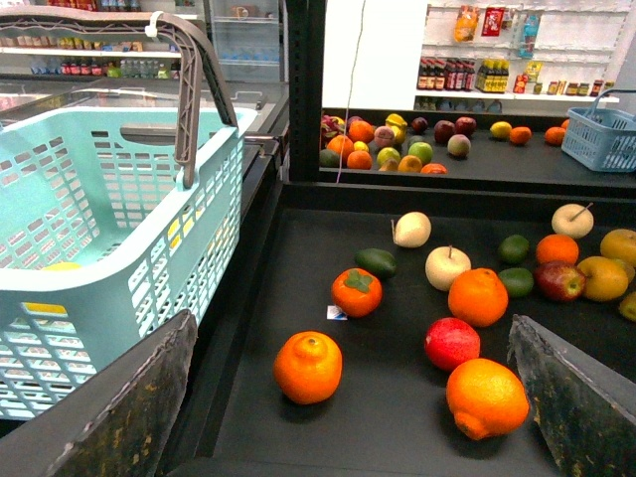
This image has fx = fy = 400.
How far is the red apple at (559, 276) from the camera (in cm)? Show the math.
Actual size ≈ 7.6 cm
Opposite edges: (559, 260), (559, 301)
Apparent size = 301 − 260 = 41 px
Depth = focal length × actual size ÷ apparent size = 400 × 7.6 ÷ 41 = 74.1 cm
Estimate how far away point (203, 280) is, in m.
0.42
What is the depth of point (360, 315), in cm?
67.5
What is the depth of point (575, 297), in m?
0.72
